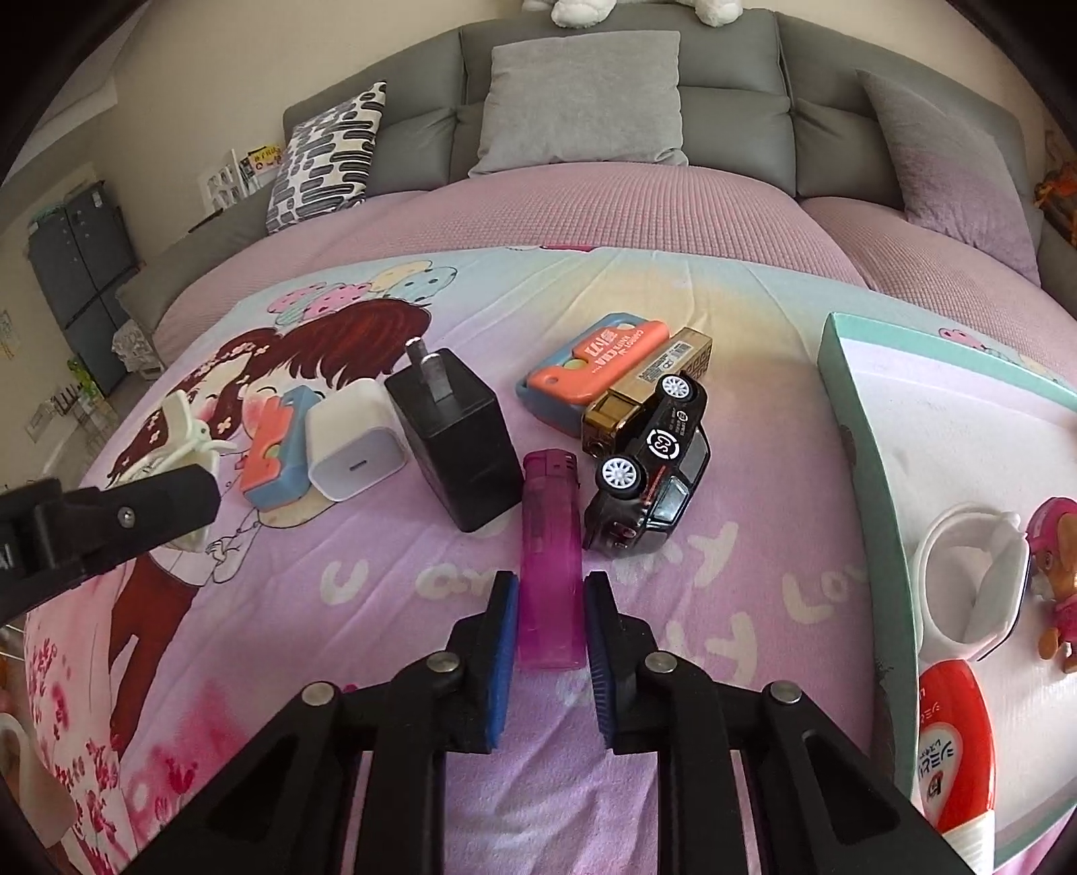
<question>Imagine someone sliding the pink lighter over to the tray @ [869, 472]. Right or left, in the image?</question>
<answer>right</answer>
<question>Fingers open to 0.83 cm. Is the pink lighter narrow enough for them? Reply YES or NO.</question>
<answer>NO</answer>
